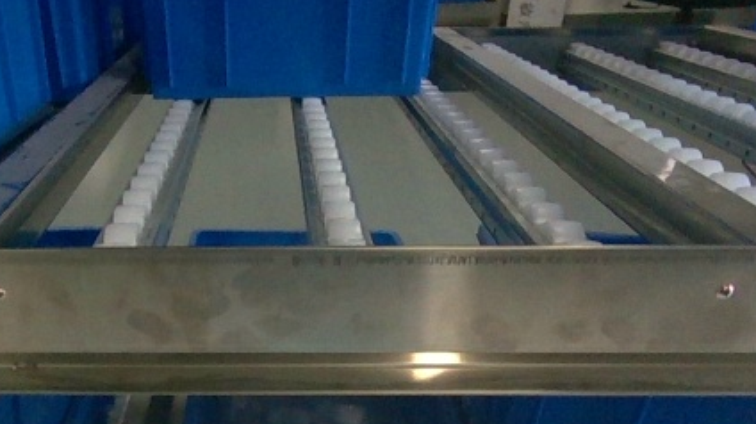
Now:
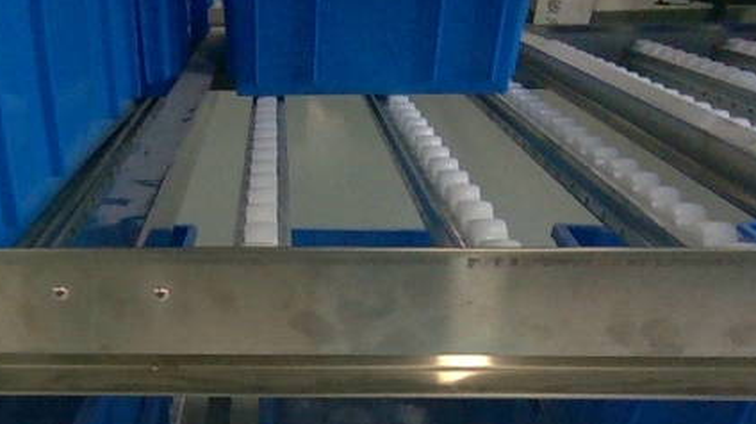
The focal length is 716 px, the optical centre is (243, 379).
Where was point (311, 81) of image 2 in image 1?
[224, 84]
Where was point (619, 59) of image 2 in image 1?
[554, 62]
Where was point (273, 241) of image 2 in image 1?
[130, 241]
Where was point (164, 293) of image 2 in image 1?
[2, 292]
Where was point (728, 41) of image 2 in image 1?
[660, 45]
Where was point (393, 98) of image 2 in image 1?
[306, 101]
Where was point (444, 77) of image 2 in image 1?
[356, 79]
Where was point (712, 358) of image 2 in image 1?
[546, 354]
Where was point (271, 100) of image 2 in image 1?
[186, 103]
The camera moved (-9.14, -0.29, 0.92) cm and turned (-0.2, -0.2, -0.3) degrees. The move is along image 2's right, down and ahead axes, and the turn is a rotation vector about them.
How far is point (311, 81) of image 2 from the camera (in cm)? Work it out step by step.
In image 1: (224, 84)
Lens distortion: small
With the camera's turn undone = (224, 84) rotated by (0.2, 0.2, 0.3) degrees = (228, 81)
Shift in x = 228 - 311 = -83 px
Pixels from centre = 228 - 243 = -15 px
Depth = (focal length × move right - pixels from centre × move ahead) / shift = (716 × (-9.14) - (-15) × 0.92) / (-83) = (-6544.24 - (-13.8)) / (-83) = -6530.44 / (-83) = 78.7 cm
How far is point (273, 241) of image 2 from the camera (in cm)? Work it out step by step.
In image 1: (130, 241)
Lens distortion: small
With the camera's turn undone = (130, 241) rotated by (0.2, 0.2, 0.3) degrees = (133, 238)
Shift in x = 133 - 273 = -140 px
Pixels from centre = 133 - 243 = -110 px
Depth = (focal length × move right - pixels from centre × move ahead) / shift = (716 × (-9.14) - (-110) × 0.92) / (-140) = (-6544.24 - (-101.2)) / (-140) = -6443.04 / (-140) = 46.0 cm
